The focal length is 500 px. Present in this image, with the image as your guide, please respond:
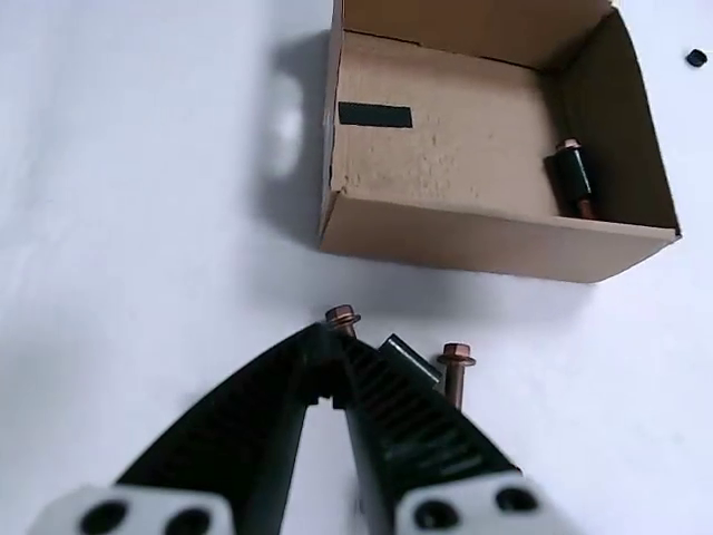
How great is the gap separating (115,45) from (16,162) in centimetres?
10.4

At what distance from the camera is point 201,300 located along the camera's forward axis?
0.864 feet

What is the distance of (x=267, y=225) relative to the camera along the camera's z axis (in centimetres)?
29.1

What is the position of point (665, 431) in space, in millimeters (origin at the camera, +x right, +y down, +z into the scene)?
(176, 94, 288)

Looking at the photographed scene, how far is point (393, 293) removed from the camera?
0.29m

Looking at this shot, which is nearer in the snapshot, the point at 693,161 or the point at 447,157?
the point at 447,157

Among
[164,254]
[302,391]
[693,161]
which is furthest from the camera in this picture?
[693,161]

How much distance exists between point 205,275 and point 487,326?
161 mm

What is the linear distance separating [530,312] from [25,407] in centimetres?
26.7

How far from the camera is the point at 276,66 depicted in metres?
0.35

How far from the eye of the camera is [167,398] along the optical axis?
239 mm

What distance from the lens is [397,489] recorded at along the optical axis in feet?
0.26

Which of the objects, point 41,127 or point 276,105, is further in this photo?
point 276,105

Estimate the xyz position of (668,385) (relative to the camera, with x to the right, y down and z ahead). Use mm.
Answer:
(186, 70, 302)

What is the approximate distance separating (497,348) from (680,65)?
1.138ft

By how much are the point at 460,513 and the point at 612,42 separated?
37.1 centimetres

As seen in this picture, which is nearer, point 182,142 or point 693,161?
point 182,142

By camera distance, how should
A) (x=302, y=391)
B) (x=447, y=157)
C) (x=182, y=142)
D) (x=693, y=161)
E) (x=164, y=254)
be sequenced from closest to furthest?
1. (x=302, y=391)
2. (x=164, y=254)
3. (x=182, y=142)
4. (x=447, y=157)
5. (x=693, y=161)

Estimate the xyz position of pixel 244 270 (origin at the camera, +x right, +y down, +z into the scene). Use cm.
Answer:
(-6.2, 0.1, 27.6)

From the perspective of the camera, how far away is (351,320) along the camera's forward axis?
267 millimetres

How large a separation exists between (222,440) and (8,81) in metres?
0.31

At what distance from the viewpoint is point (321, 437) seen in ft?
0.81

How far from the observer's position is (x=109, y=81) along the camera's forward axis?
31.2cm
